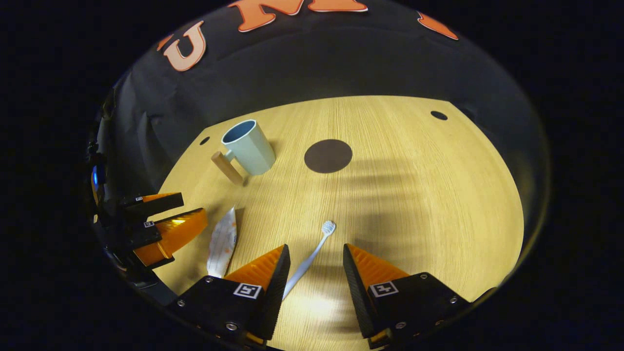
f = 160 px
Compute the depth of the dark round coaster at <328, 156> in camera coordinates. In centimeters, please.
29.0 centimeters
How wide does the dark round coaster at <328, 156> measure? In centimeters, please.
9.2 centimeters
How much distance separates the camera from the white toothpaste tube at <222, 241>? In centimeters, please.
19.6 centimeters
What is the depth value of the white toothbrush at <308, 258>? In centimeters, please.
18.3 centimeters
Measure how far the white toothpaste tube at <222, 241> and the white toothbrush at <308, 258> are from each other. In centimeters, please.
13.5 centimeters
